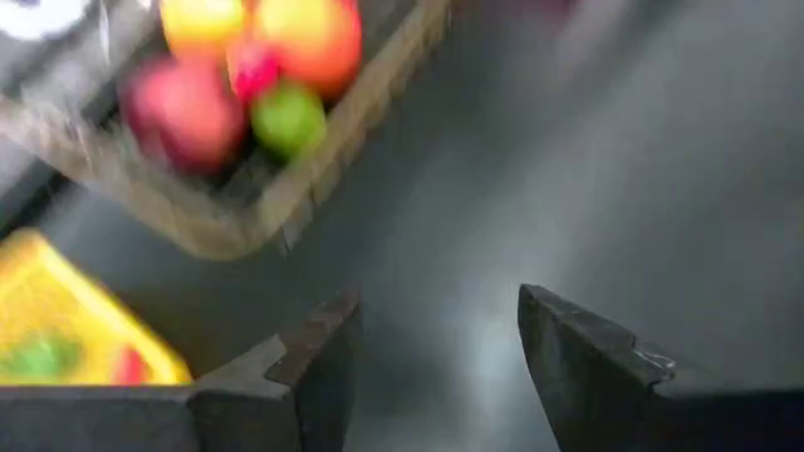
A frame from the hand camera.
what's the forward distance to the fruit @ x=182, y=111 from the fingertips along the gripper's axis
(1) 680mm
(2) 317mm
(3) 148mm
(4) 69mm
(3)
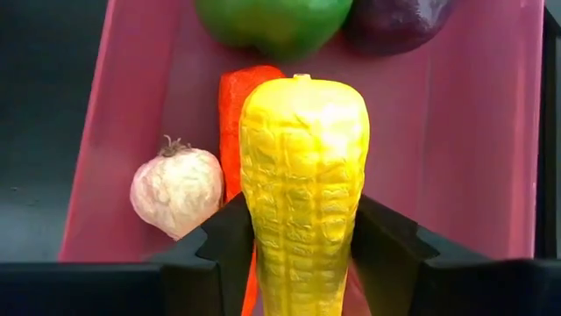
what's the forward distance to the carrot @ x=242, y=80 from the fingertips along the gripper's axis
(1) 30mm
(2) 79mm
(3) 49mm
(3)
